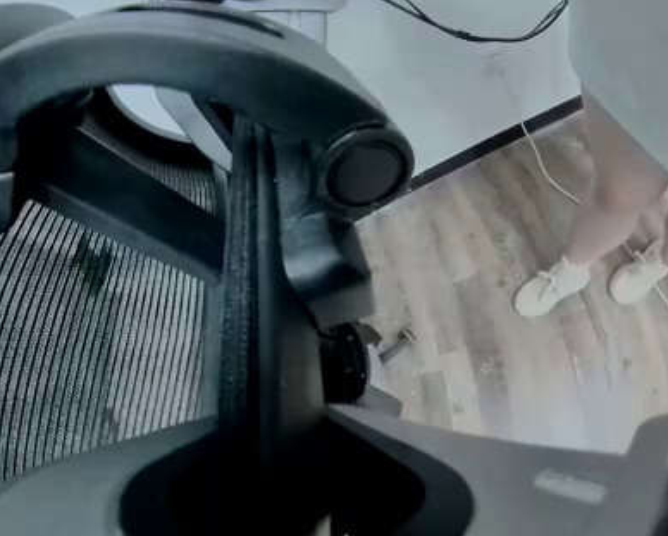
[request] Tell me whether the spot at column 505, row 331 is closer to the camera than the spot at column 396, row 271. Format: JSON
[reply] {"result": true}
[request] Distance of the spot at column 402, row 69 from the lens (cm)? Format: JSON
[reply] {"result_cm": 74.0}
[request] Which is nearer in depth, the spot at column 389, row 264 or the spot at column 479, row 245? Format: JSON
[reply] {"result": "spot at column 479, row 245"}
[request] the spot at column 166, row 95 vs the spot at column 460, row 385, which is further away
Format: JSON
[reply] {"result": "spot at column 460, row 385"}
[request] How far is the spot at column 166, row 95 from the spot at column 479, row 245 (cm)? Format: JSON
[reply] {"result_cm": 105.3}
